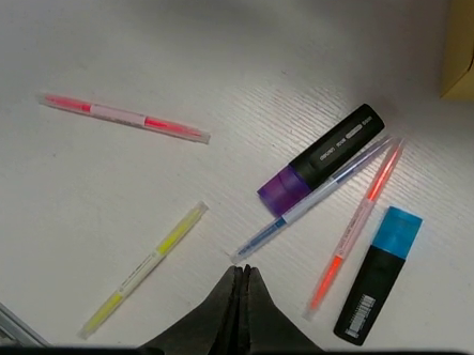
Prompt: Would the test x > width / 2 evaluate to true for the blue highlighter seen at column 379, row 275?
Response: Yes.

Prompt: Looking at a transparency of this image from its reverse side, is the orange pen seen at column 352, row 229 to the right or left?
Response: Left.

